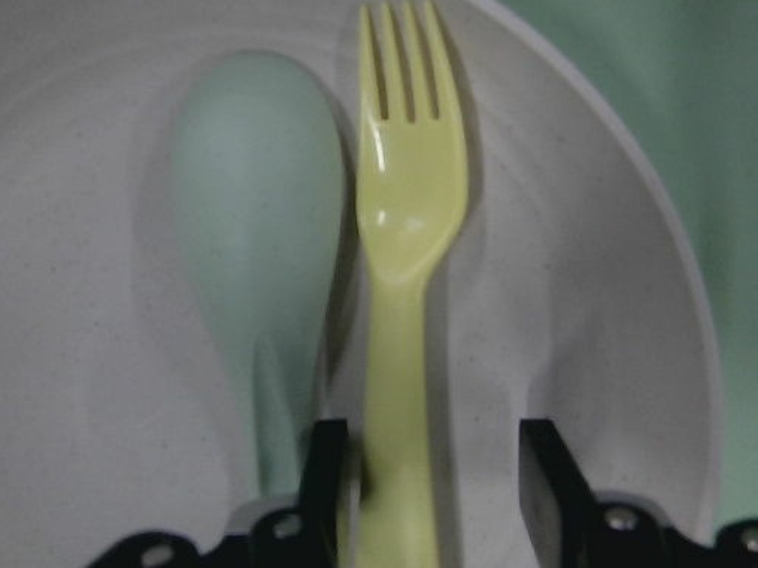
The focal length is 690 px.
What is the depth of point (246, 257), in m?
0.146
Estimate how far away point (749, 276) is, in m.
0.161
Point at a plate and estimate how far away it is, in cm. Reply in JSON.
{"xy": [69, 412], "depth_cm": 16.3}
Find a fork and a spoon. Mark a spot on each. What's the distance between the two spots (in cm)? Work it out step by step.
Fork: at (414, 164), depth ≈ 15.1 cm
Spoon: at (257, 158), depth ≈ 14.6 cm
Difference in the image plane ≈ 3.3 cm
Depth difference = 15.1 - 14.6 = 0.5 cm
Straight-line distance = √(difference in the image plane² + depth difference²) = √(3.3² + 0.5²) = 3.3 cm
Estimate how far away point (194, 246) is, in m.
0.149
